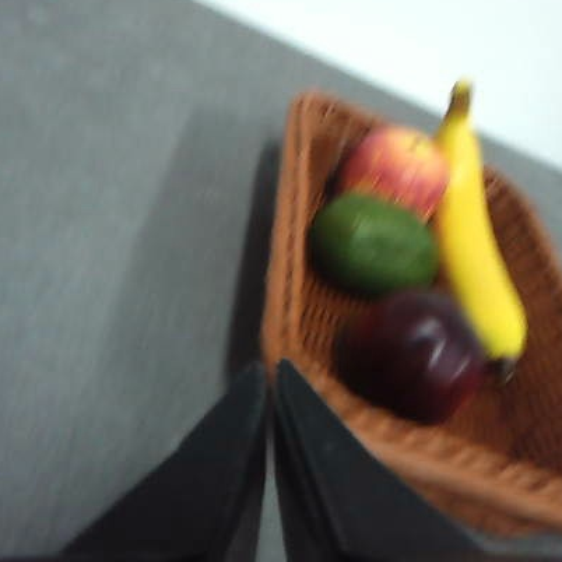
Sideways move to line up with the banana, please. Report lengths in centimetres. Roughly is fine. Write numbers in words. Right by thirteen centimetres
How far the fingers are from the green fruit, in centimetres? Roughly is fine. Write numbers in words. Twenty-three centimetres
Along the gripper's pointing direction, how far is the fingertip plane from the plum, in centimetres? Roughly is fine. Write numbers in words. Fourteen centimetres
Would the gripper have to move left or right to meet the red apple? Right
Relative to where the hand is now, is the plum left or right? Right
How far in front of the tool tip does the banana sit along the gripper's pointing direction, ignoring sideways offset, in centimetres? Roughly is fine. Write numbers in words. Twenty-seven centimetres
